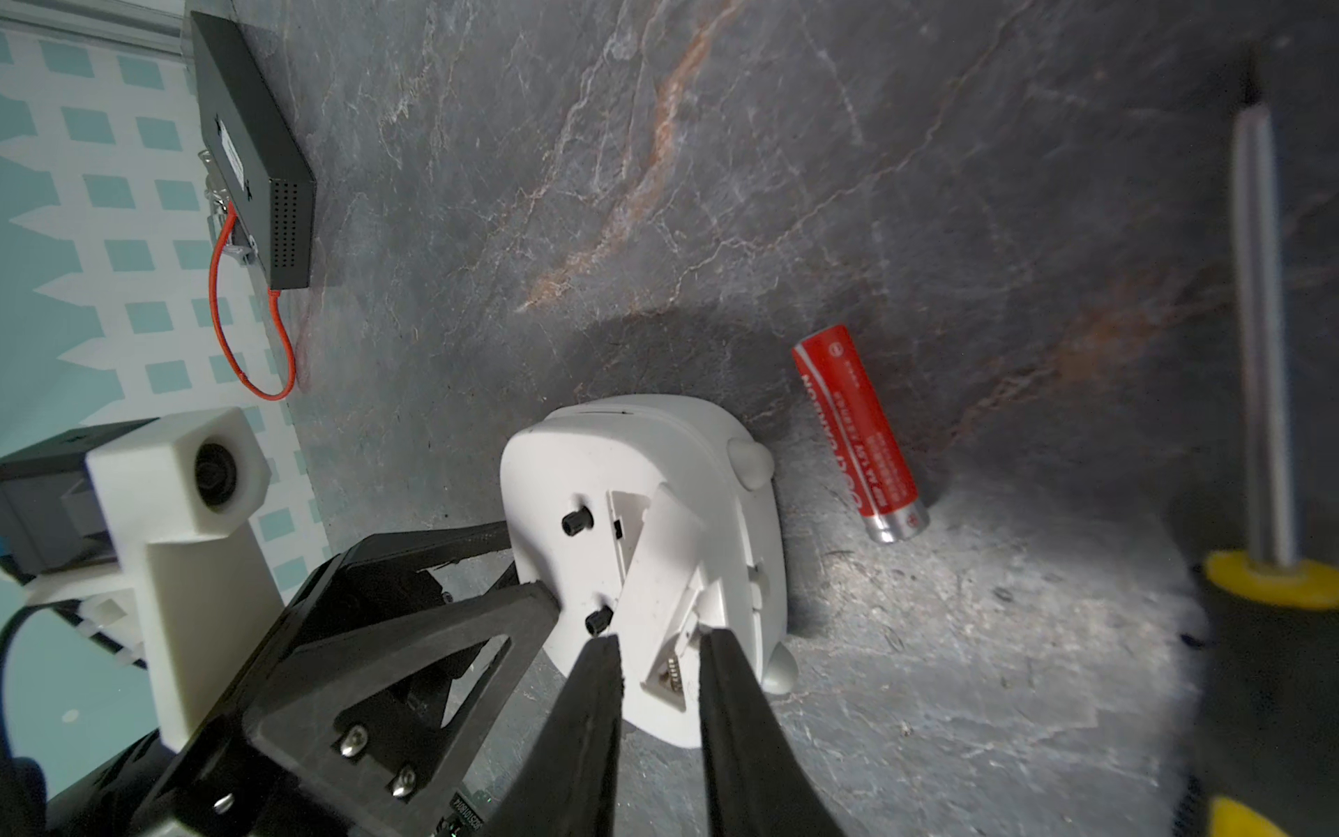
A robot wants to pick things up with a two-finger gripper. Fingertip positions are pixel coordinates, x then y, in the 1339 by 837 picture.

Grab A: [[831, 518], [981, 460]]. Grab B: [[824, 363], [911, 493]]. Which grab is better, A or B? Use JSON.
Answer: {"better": "A", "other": "too_narrow"}

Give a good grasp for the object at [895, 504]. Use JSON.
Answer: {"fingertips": [[804, 448], [943, 400]]}

